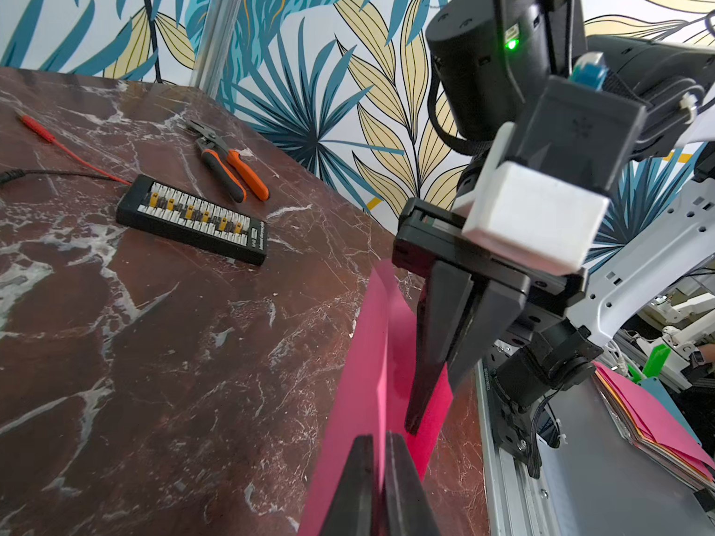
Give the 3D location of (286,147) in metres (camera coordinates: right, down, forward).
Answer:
(-0.163, -0.262, 0.744)

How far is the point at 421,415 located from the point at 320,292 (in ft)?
0.905

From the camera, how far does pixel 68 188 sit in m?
0.322

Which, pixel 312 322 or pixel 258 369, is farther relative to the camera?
pixel 312 322

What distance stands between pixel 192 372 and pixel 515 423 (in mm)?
382

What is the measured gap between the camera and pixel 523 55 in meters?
0.150

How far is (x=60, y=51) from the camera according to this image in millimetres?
471

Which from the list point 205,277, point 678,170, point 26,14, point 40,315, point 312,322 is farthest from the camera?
point 678,170

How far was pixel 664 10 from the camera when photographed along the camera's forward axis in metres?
0.476

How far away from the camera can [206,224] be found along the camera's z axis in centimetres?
36.1

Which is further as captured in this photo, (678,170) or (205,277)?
(678,170)

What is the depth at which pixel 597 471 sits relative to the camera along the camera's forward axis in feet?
1.467

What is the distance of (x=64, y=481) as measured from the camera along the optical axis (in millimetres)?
180

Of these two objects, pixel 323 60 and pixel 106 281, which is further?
pixel 323 60

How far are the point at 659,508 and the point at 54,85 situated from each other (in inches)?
40.84

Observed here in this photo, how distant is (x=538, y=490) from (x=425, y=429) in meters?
0.326

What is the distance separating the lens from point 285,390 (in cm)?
28.7

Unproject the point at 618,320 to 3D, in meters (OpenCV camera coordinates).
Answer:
(0.314, 0.059, 0.357)

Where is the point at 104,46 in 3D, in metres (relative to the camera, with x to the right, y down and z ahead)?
(-0.394, -0.326, 0.518)

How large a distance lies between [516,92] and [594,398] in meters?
0.713

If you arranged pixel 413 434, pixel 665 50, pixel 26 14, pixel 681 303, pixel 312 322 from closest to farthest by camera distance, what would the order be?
pixel 413 434, pixel 665 50, pixel 312 322, pixel 26 14, pixel 681 303

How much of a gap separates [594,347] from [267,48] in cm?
76.9

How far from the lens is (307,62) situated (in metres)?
0.659
